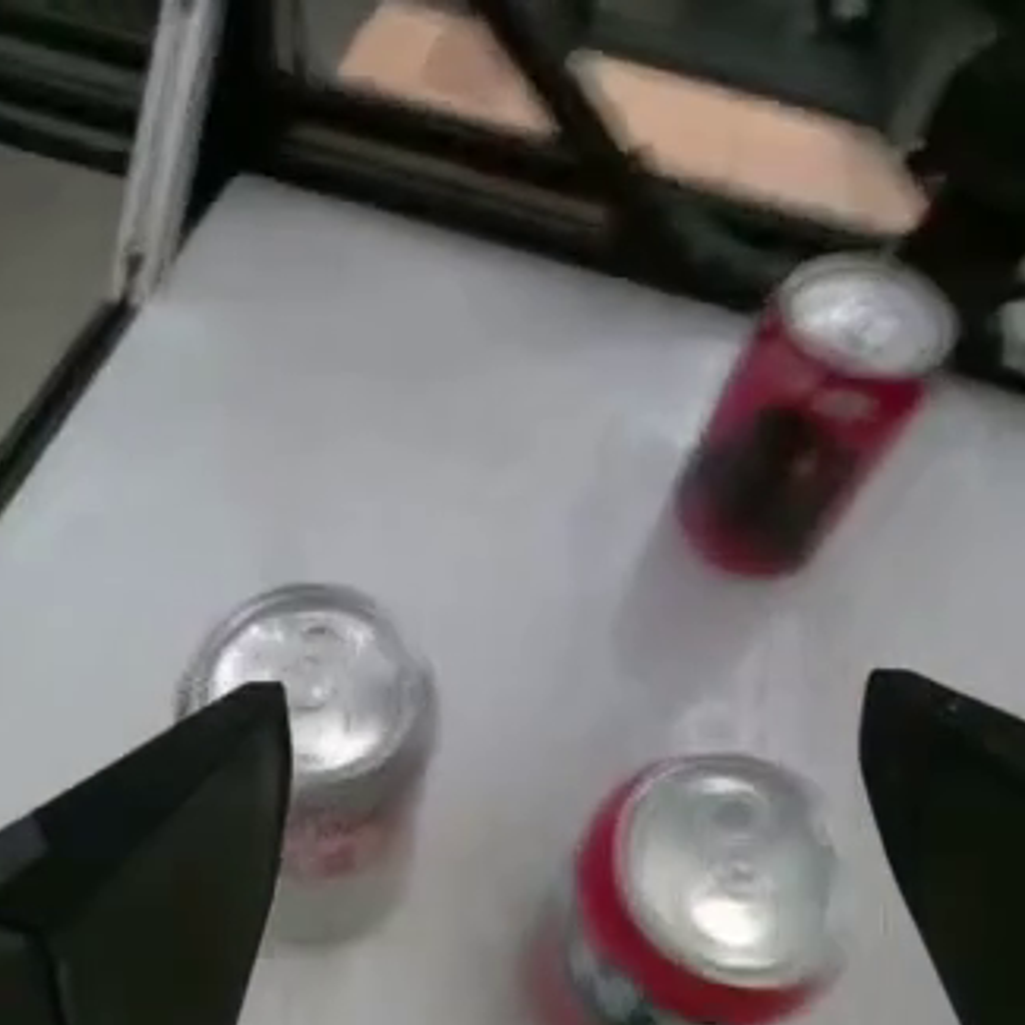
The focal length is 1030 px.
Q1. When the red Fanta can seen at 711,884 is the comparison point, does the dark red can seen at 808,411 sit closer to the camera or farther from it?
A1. farther

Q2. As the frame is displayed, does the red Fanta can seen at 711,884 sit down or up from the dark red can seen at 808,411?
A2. down

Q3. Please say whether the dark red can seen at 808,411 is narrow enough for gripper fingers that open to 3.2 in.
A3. yes

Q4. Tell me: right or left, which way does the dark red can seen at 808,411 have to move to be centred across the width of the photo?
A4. left

